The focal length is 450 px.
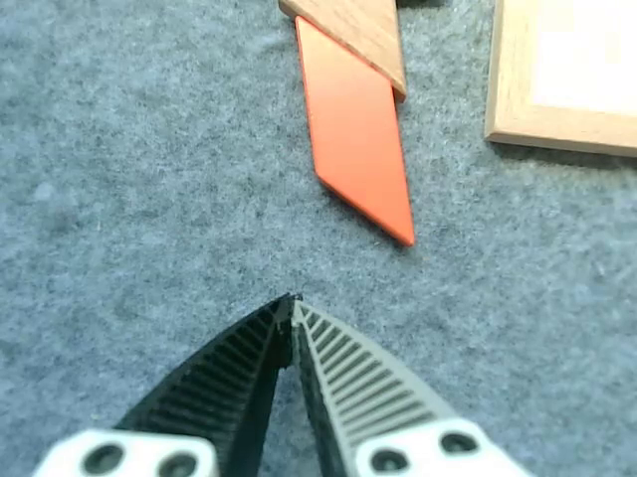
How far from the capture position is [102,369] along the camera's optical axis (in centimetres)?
13.3

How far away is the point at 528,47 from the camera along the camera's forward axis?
0.131m

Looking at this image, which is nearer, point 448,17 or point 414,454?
point 414,454

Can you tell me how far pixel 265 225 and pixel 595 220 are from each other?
0.325 ft

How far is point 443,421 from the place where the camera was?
0.260ft

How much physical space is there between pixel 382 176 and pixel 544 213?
0.051 metres

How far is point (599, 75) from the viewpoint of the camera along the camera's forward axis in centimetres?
13.4

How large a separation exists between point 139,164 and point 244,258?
0.141 ft

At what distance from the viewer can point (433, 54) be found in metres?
0.139

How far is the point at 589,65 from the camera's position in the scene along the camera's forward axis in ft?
0.442

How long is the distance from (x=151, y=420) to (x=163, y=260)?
0.205ft

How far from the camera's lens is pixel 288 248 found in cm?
13.5

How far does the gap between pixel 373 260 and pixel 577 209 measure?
0.063 m

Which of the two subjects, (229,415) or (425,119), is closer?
(229,415)

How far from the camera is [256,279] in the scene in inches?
5.31

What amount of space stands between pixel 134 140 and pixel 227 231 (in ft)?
0.131

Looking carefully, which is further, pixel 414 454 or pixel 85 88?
pixel 85 88

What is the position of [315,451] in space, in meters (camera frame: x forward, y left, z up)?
(0.129, 0.001, -0.061)

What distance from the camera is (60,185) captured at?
0.448 feet

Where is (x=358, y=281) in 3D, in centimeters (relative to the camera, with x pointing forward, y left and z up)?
(13.4, -1.2, -1.3)

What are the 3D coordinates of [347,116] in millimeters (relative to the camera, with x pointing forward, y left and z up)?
(129, -9, 35)
